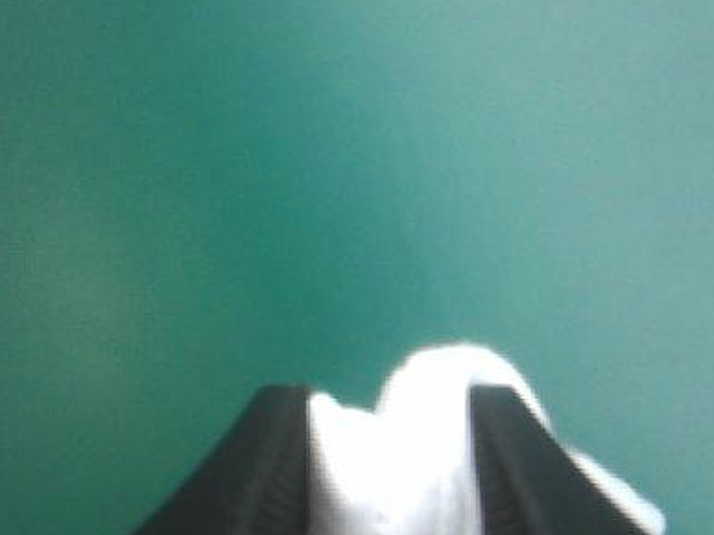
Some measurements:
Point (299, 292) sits 25.0 centimetres from the camera.
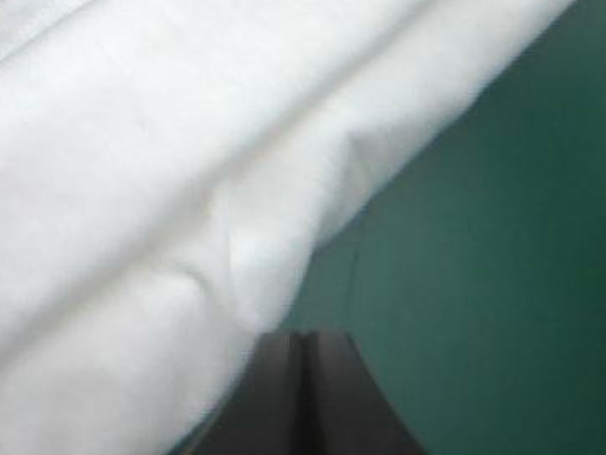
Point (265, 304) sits 23.1 centimetres from the camera.
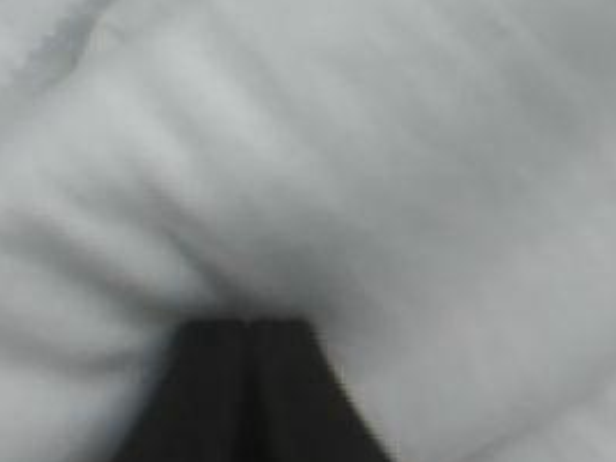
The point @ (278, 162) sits 11.0 centimetres from the camera.
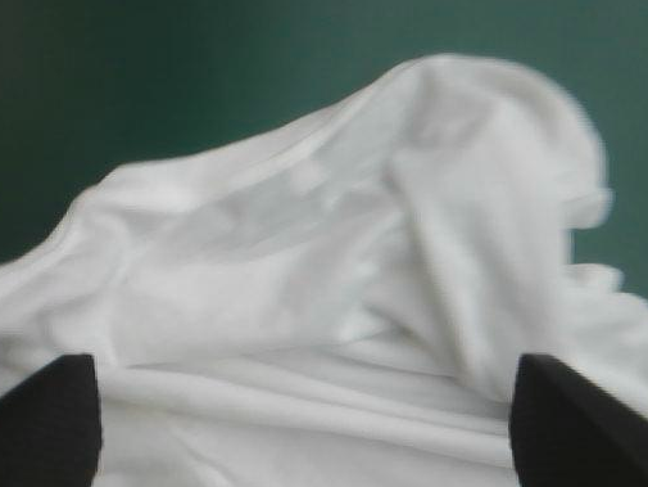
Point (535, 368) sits 11.1 centimetres from the camera.
